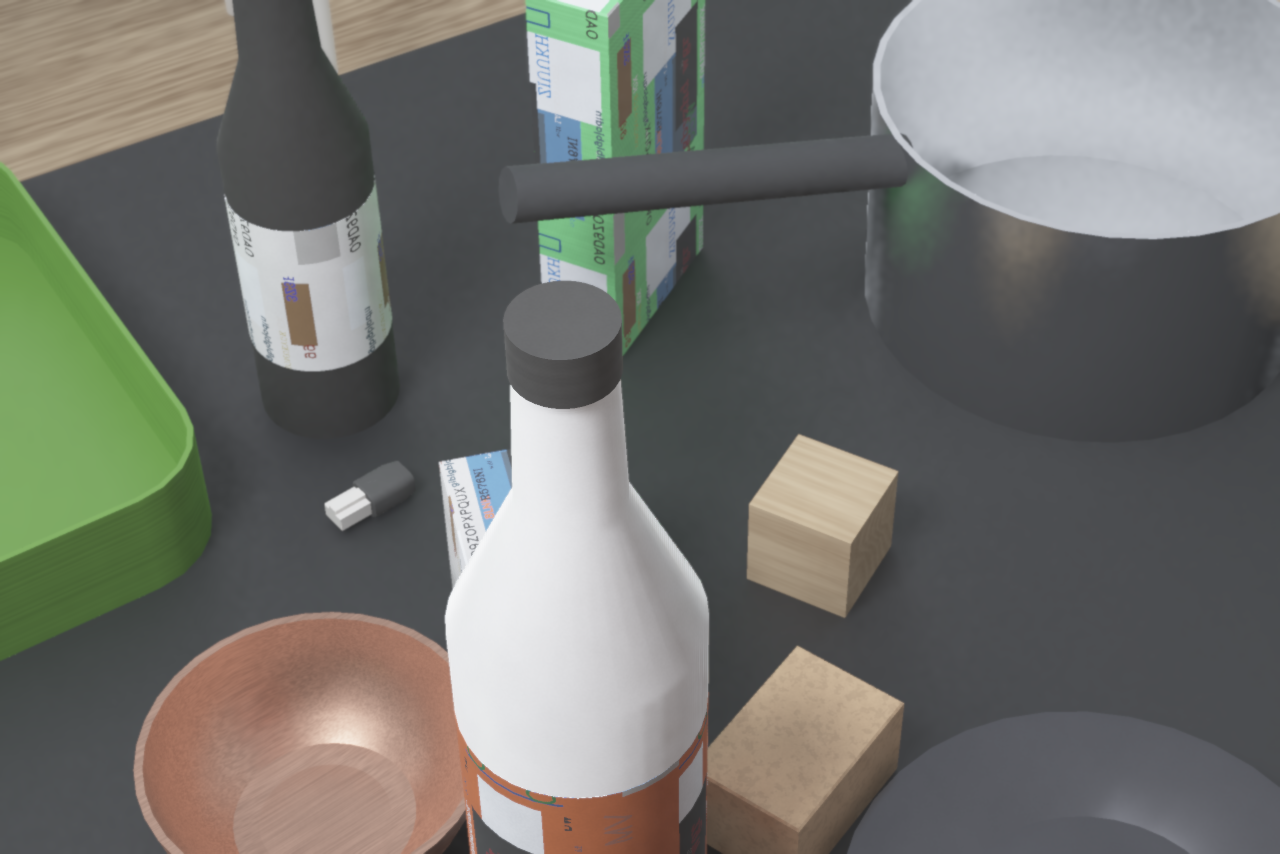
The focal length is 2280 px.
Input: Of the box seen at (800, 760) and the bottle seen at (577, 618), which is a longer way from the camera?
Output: the box
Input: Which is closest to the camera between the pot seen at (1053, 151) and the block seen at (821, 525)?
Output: the block
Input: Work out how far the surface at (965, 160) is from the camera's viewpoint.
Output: approximately 108.5 centimetres
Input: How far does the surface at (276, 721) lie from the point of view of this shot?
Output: approximately 84.8 centimetres
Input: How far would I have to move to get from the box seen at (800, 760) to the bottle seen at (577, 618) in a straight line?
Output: approximately 20.6 centimetres
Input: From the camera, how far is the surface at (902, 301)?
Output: approximately 97.6 centimetres
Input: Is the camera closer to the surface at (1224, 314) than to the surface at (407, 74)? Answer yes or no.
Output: yes
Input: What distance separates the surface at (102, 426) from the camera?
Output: approximately 97.5 centimetres
